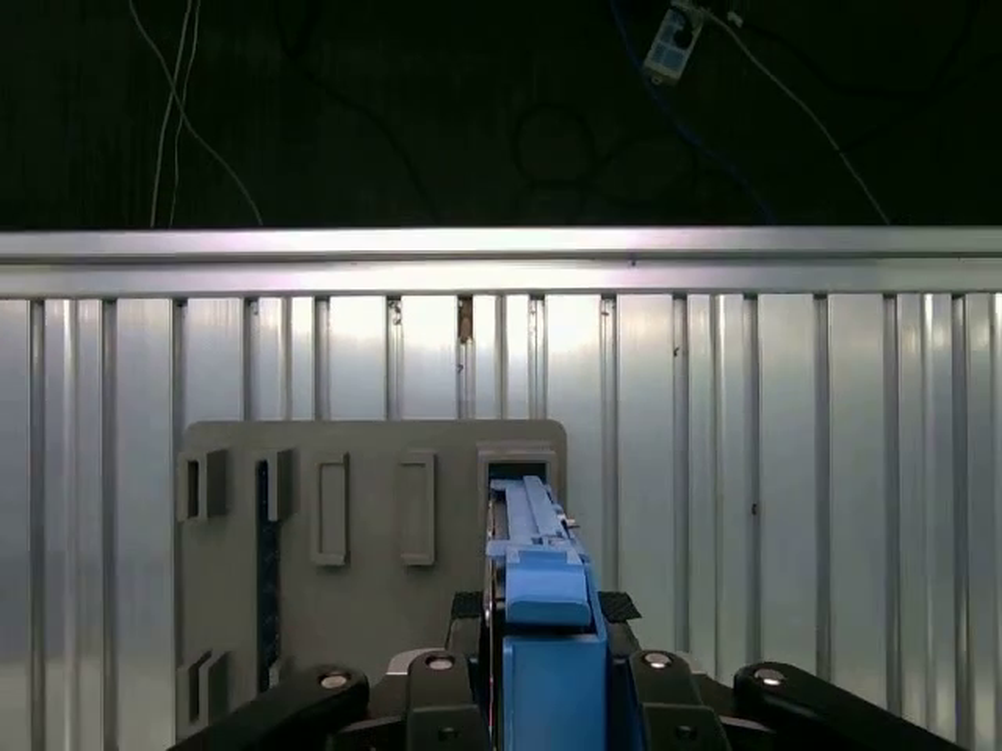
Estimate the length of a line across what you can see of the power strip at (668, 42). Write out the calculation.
Real size ≈ 7.4 cm
Endpoints: (655, 36), (690, 52)
Size in the image = √((690 − 655)² + (52 − 36)²) = 38 px
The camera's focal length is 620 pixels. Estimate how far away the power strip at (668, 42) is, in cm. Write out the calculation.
Distance = focal length × real size / size in the image = 620 × 7.4 / 38 = 120.7 cm
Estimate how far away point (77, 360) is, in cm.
34.4
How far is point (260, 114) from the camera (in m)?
1.167
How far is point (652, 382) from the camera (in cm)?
34.6
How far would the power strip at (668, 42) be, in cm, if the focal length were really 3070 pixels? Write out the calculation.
Distance = focal length × real size / size in the image = 3070 × 7.4 / 38 = 597.8 cm
